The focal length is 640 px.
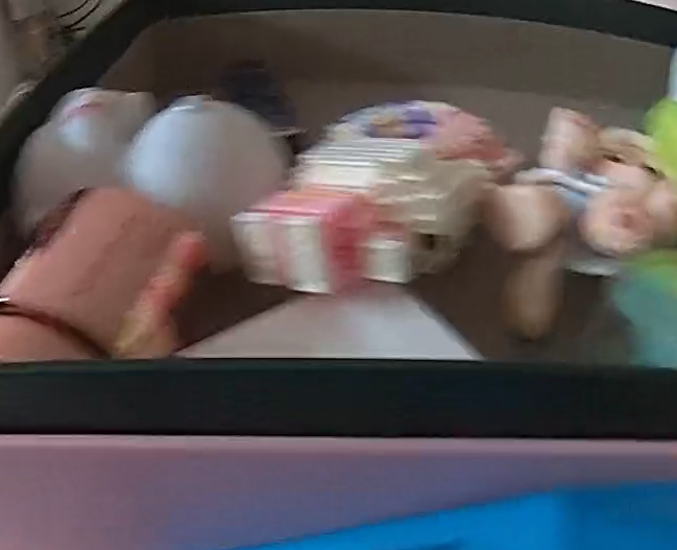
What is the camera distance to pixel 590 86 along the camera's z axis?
0.276 meters

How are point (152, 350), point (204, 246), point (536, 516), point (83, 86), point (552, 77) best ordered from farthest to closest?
point (552, 77), point (83, 86), point (204, 246), point (152, 350), point (536, 516)

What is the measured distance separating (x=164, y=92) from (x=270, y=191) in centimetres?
13.9

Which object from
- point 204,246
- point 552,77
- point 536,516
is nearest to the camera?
point 536,516

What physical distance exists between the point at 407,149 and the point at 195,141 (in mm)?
49

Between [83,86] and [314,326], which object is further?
[83,86]

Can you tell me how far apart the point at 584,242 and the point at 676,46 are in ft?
0.627

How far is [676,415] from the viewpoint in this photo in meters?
0.081

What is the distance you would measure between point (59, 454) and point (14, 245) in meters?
0.067

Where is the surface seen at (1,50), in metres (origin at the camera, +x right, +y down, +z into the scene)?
(-0.600, -0.456, 1.038)

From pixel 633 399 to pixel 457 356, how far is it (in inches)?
1.77

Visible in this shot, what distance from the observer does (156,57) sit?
0.253m

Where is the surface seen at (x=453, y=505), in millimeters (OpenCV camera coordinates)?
(17, 33, 90)

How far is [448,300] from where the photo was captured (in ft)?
0.494

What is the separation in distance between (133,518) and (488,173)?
0.117 meters

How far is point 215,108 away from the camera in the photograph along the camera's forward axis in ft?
0.506

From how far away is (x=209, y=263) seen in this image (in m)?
0.143

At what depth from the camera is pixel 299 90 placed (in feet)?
0.894

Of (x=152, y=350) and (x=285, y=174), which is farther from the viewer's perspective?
(x=285, y=174)

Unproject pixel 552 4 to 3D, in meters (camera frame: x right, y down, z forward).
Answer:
(0.093, -0.124, 0.257)

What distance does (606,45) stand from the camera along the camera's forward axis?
26.5cm

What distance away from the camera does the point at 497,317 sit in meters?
0.147

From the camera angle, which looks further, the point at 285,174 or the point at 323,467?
the point at 285,174
